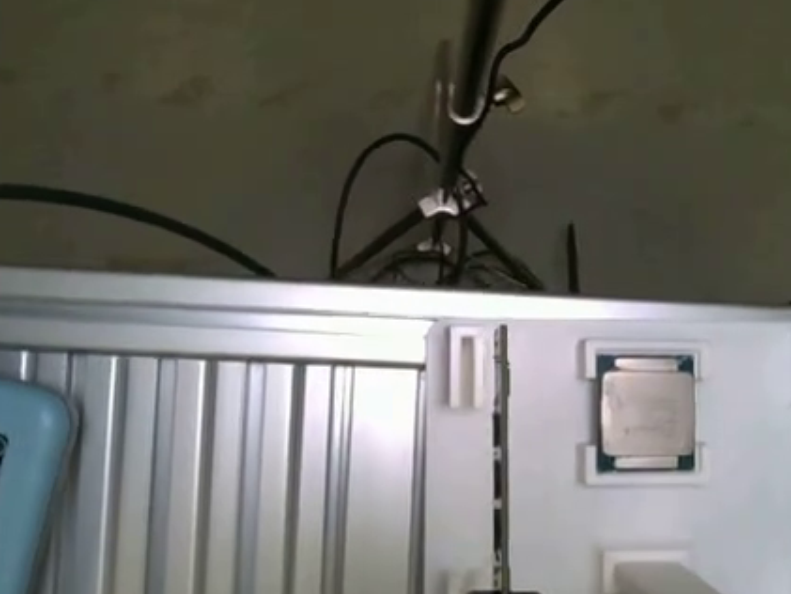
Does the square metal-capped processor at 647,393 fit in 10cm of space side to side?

Yes.

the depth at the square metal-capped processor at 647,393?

328mm from the camera.

